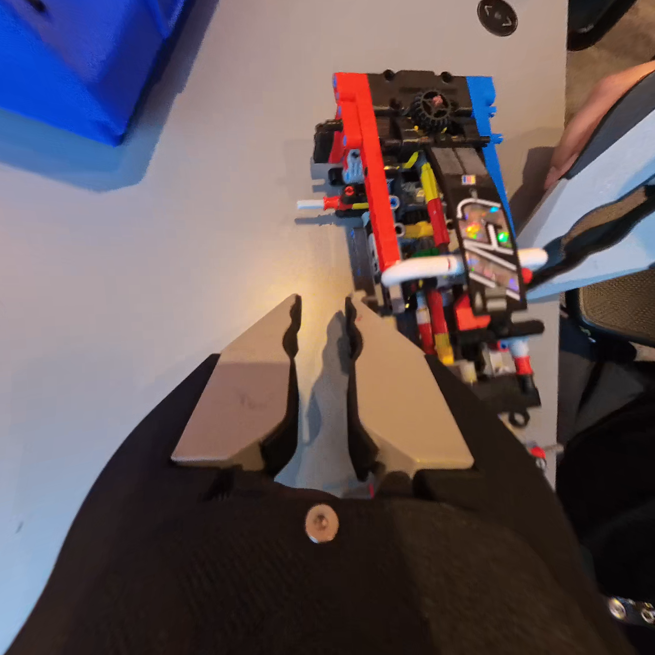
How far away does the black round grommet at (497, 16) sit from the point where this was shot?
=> 22.2 centimetres
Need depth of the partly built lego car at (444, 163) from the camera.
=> 12.8 centimetres
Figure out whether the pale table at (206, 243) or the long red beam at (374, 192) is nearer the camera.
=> the long red beam
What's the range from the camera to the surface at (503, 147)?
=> 20.9 centimetres
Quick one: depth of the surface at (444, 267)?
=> 11.9 centimetres
